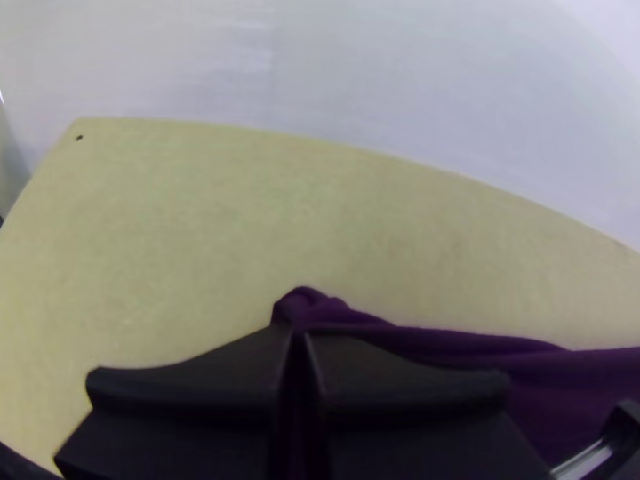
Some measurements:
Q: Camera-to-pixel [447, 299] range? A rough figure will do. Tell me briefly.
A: Somewhere near 0.16 m.
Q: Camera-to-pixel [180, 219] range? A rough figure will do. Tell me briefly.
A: Somewhere near 0.15 m.
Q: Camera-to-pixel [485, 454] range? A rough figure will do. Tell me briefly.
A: Somewhere near 0.03 m.
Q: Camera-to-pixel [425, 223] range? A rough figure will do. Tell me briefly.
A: Somewhere near 0.18 m.
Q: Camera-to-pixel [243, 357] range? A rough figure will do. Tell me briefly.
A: Somewhere near 0.06 m.
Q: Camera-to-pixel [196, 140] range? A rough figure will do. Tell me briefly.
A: Somewhere near 0.19 m.
